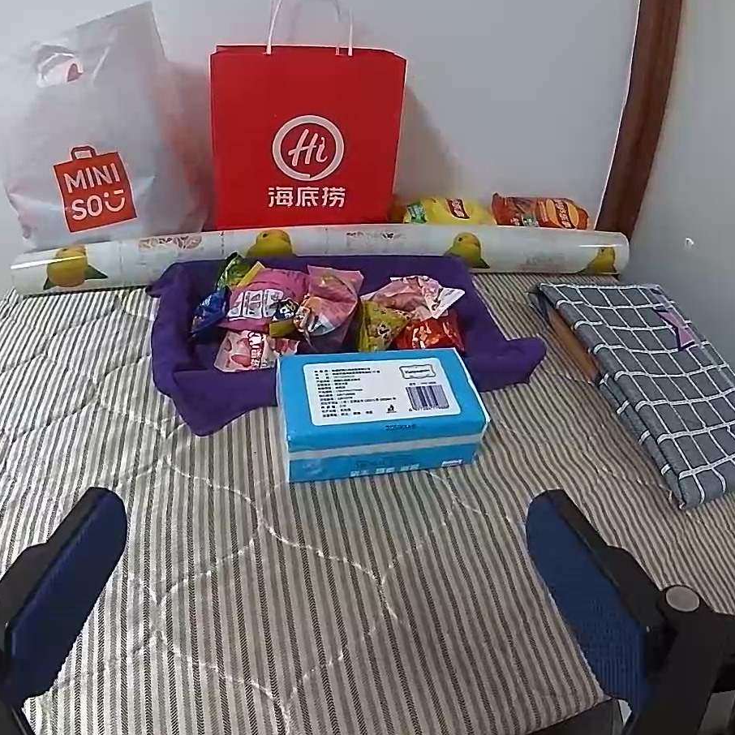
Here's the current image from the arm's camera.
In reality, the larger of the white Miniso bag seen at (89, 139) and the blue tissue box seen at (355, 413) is the white Miniso bag.
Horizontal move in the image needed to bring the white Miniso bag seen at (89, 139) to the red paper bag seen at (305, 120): right.
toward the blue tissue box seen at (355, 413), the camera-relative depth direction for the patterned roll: closer
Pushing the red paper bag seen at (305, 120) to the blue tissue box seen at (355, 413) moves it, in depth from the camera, closer
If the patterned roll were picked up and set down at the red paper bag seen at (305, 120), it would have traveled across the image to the left.
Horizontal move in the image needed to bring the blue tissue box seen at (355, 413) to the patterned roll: right.
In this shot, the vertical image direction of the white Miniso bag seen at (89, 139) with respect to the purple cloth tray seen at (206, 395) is up.
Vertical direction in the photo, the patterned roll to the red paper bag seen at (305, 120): up.
